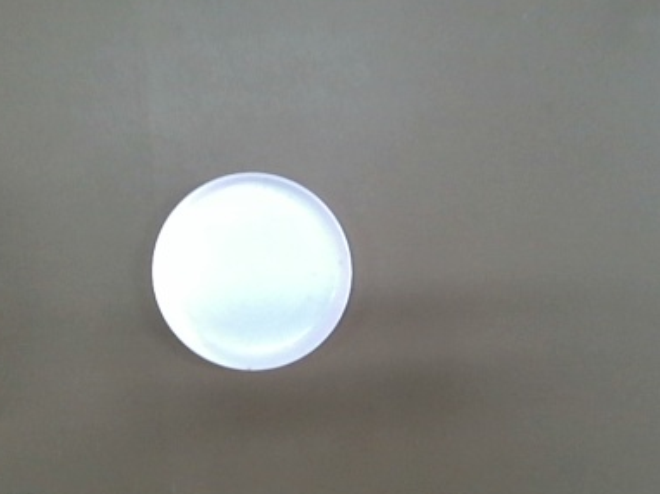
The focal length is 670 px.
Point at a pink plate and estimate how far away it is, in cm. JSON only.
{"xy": [249, 273], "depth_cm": 63.9}
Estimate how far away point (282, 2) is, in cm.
60.4
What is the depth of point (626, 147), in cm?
62.5
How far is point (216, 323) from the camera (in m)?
0.644
